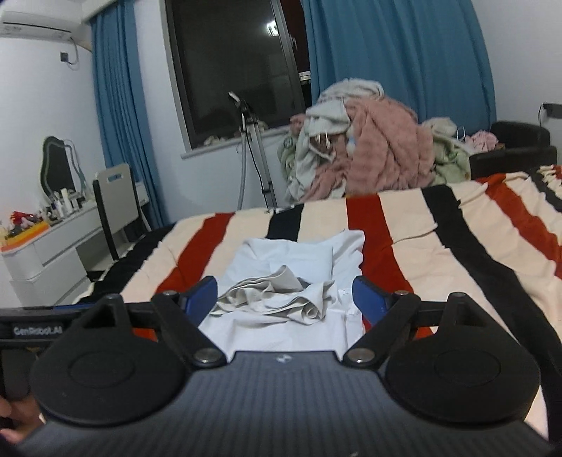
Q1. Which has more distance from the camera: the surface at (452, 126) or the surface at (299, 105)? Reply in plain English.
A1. The surface at (299, 105) is more distant.

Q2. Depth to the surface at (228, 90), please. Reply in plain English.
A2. 1.74 meters, roughly.

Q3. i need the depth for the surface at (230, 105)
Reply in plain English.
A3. 1.78 meters.

